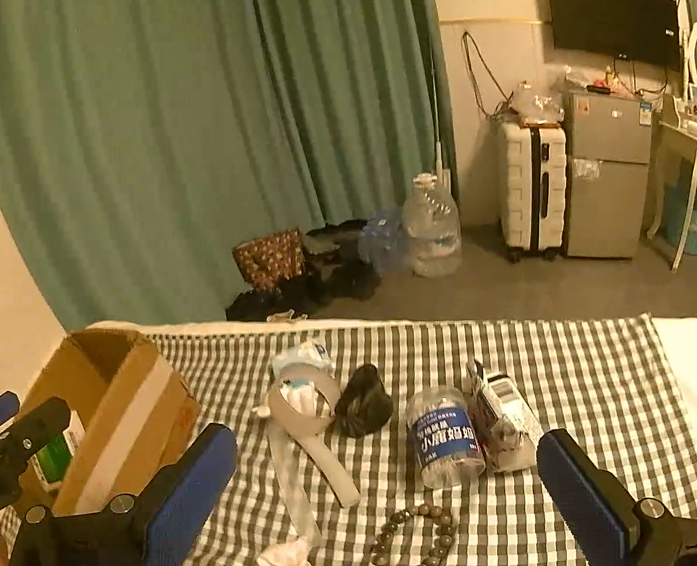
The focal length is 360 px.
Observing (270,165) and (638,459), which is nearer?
(638,459)

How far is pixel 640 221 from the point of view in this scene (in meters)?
1.244

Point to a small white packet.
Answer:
(503, 416)

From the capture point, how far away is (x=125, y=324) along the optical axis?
0.698 meters

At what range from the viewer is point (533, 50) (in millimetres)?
1305

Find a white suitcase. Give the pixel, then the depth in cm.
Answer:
(532, 188), 135.0 cm

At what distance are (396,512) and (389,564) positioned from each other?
0.174 feet

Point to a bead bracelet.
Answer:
(415, 545)

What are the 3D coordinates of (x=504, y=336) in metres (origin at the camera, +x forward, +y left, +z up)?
(0.411, -0.191, -0.063)

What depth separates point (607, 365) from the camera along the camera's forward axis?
337mm

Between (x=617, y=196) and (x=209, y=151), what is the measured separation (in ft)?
5.757

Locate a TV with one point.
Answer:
(611,18)

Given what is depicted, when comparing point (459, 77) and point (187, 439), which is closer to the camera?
point (187, 439)

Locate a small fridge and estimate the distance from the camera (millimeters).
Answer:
[605, 170], 1181 millimeters

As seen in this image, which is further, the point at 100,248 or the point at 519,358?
the point at 100,248

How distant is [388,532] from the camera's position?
0.887ft

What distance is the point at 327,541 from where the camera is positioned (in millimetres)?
277

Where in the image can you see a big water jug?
(435, 223)

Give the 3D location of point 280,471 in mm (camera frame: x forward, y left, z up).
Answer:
(353, 79, -203)

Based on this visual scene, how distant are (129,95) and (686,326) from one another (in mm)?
1515

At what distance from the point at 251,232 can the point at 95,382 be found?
131.5cm

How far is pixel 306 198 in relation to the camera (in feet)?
6.904

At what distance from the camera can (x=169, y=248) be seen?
1.179 meters
